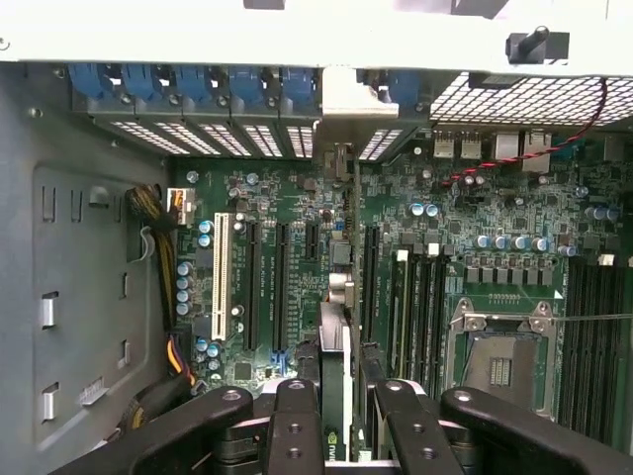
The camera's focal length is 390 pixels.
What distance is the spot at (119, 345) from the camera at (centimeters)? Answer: About 21.1 cm.
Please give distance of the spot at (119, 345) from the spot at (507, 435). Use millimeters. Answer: Somewhere around 195 mm.
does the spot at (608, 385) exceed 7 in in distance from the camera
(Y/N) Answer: Y.
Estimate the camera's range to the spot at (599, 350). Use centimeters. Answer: The camera is 26.6 cm from the spot at (599, 350).
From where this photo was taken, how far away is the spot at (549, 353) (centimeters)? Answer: Around 26.8 cm.
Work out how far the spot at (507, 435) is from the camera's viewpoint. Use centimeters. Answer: I'd estimate 8.8 cm.
